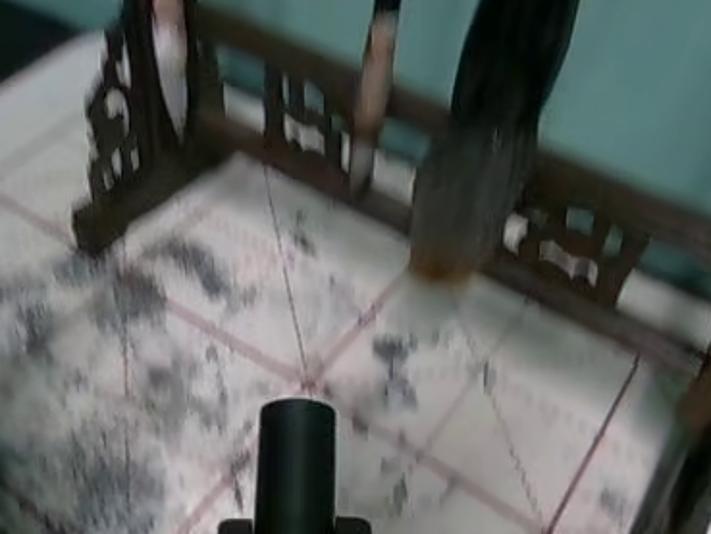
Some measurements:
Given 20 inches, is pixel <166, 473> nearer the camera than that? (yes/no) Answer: yes
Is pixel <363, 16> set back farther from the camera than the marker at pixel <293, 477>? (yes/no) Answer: yes
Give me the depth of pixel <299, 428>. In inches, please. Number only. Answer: 6.5
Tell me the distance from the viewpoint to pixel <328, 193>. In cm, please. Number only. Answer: 29.0
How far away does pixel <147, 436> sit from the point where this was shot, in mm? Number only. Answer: 269
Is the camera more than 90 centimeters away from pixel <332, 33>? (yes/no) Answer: no
